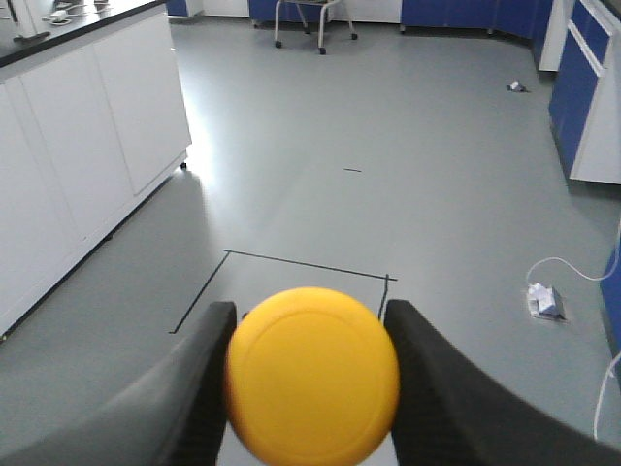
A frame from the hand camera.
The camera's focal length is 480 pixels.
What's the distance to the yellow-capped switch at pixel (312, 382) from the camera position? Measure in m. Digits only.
0.10

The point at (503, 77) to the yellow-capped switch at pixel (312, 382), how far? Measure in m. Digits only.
3.61

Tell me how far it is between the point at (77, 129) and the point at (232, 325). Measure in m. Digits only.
1.76

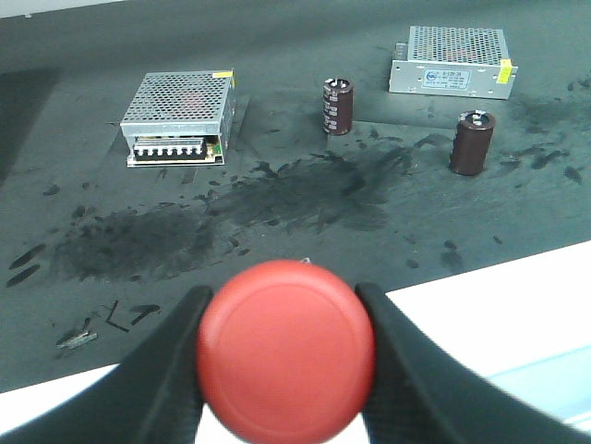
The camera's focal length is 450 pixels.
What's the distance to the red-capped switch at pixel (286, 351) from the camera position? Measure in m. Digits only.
0.09

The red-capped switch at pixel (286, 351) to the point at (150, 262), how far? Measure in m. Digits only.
0.29

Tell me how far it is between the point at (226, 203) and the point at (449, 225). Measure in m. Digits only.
0.19

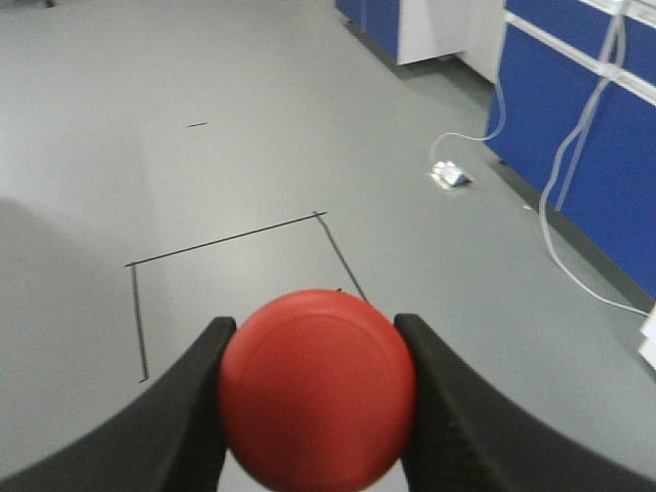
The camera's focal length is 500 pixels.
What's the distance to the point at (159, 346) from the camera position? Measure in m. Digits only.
1.32

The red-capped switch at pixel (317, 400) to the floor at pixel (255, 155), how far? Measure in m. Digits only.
1.87

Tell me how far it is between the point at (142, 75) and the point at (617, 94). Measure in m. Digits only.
2.04

